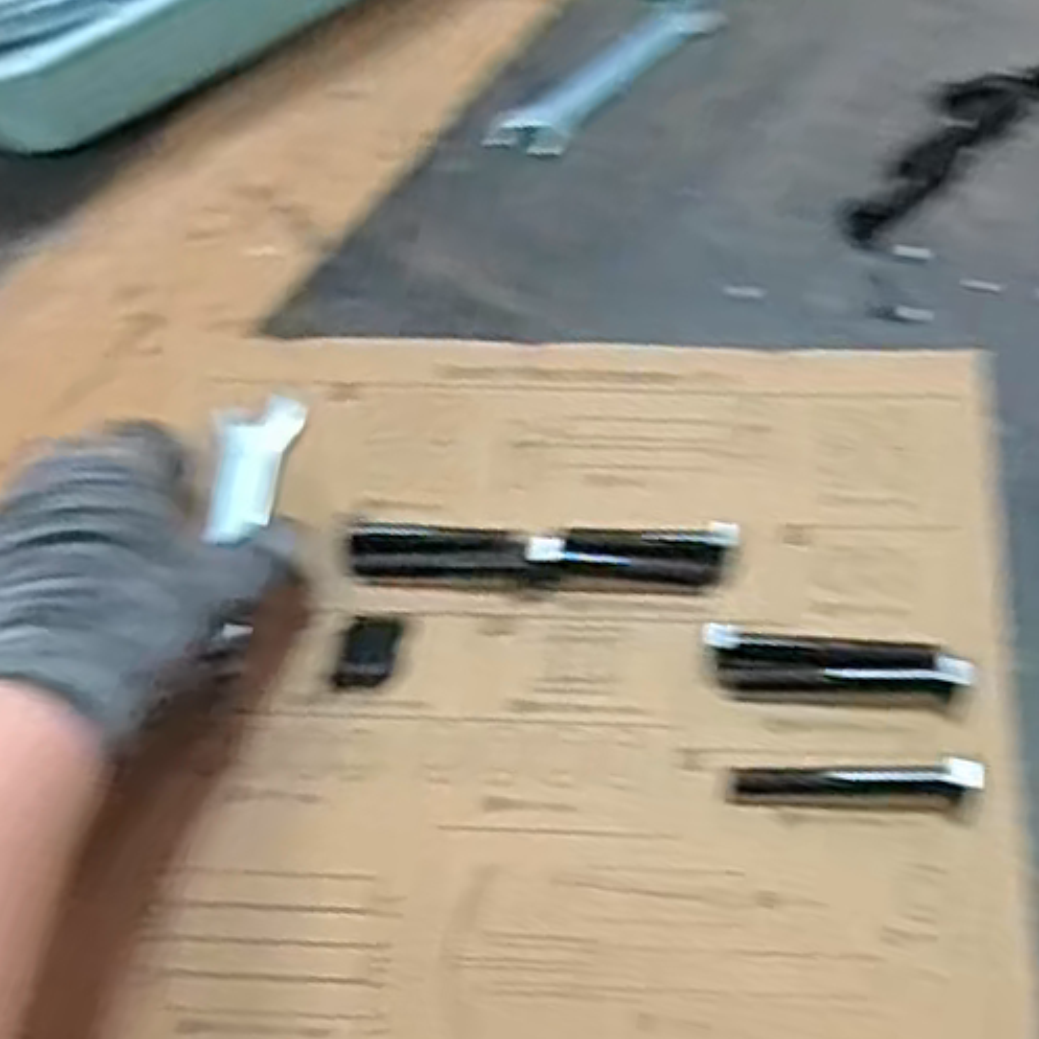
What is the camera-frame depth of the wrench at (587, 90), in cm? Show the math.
Edges: (510, 149), (714, 10)
Real span across the line of sight: about 10.4 cm
Span in pixels = sqrt((714 - 510)^2 + (149 - 10)^2) = 247 px
Focal length: about 1350 px
Depth = focal length * real span / span in pixels = 1350 * 10.4 / 247 = 56.8 cm
